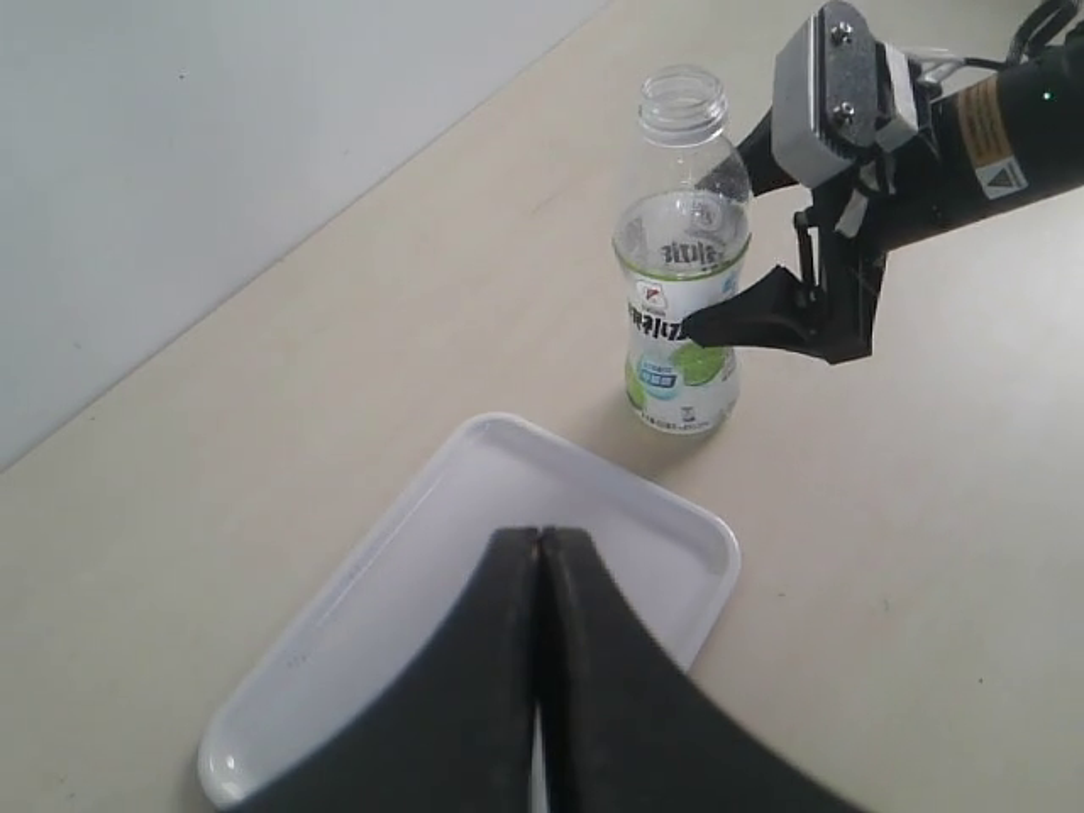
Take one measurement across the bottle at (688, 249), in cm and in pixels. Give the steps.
True span ≈ 6.3 cm
Edge pixels: (615, 249), (746, 249)
Span in the image = 746 − 615 = 131 px
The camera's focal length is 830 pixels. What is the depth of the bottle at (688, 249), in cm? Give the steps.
Distance from the camera = focal length × true span ÷ span in the image = 830 × 6.3 ÷ 131 = 39.9 cm
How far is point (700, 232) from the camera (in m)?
0.390
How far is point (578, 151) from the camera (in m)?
0.709
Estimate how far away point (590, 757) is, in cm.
6.6
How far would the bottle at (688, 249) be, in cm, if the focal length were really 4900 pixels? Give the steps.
Distance from the camera = focal length × true span ÷ span in the image = 4900 × 6.3 ÷ 131 = 235.6 cm
